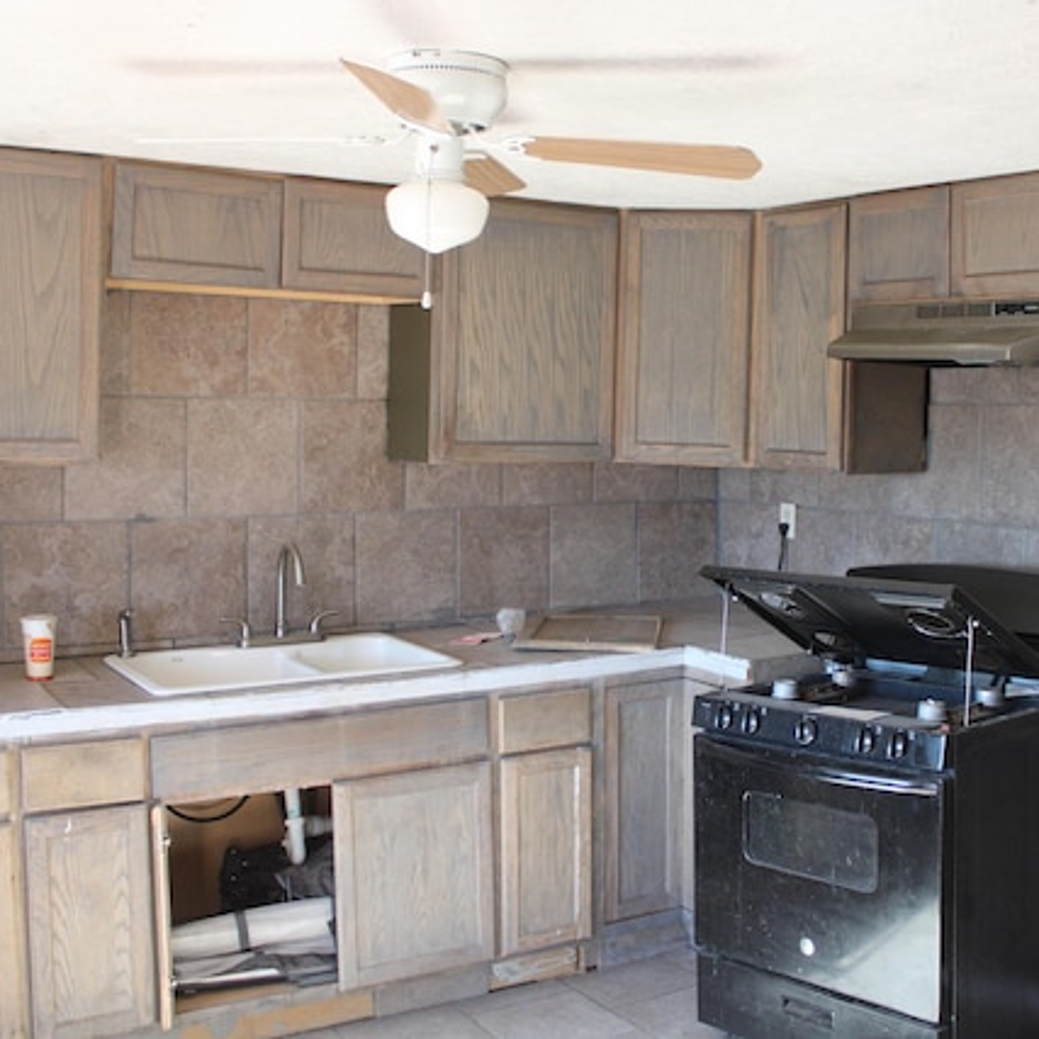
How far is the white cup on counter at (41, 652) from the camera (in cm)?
352.1
